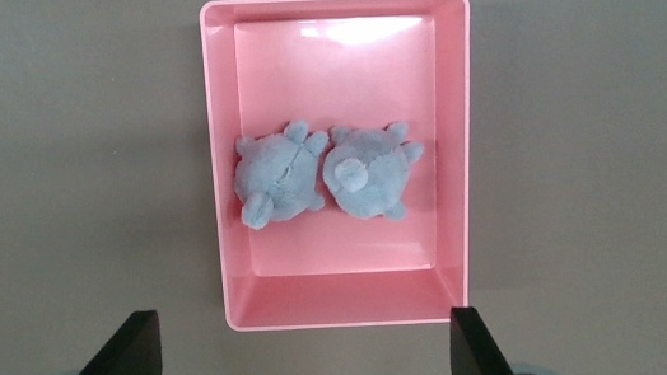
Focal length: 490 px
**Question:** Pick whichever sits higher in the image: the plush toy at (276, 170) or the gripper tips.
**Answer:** the plush toy at (276, 170)

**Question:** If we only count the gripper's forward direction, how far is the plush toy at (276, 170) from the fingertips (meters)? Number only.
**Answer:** 0.334

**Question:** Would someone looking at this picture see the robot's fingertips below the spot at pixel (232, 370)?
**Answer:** no

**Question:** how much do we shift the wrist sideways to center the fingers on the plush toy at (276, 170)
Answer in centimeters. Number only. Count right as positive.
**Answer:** -4.7

